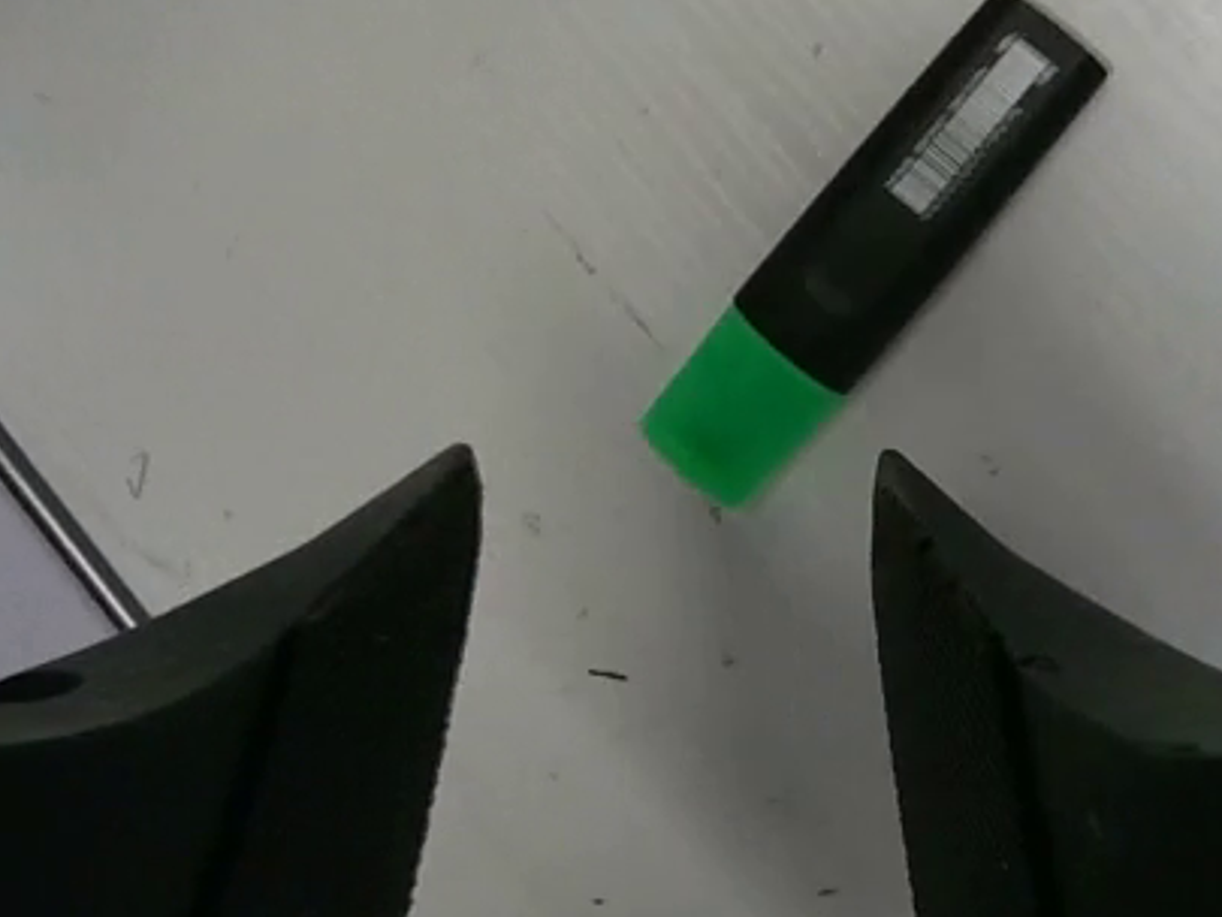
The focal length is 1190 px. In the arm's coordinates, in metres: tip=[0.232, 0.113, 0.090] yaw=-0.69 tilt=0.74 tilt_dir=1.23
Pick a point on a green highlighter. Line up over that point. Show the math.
Green highlighter: pixel (918, 191)
Where the gripper would land: (800, 366)
Error right in the image ≈ 0.020 m
Error up in the image ≈ 0.032 m
Image right, in the arm's axes = (cos(yaw), sin(yaw)) = (cos(-0.69), sin(-0.69)) = (0.771, -0.637)
Image up, in the arm's axes = (-sin(yaw), cos(yaw)) = (0.637, 0.771)
Move = error right · image right + error up · image up = 0.020 · (0.771, -0.637) + 0.032 · (0.637, 0.771) = (0.036, 0.012) m
Target = tip + move = (0.232, 0.113) + (0.036, 0.012) = (0.268, 0.125) m
Length of the move = √(0.036² + 0.012²) = 0.038 m
Already lined up (within 0.02 m)? 0.038 ≥ 0.02, so no
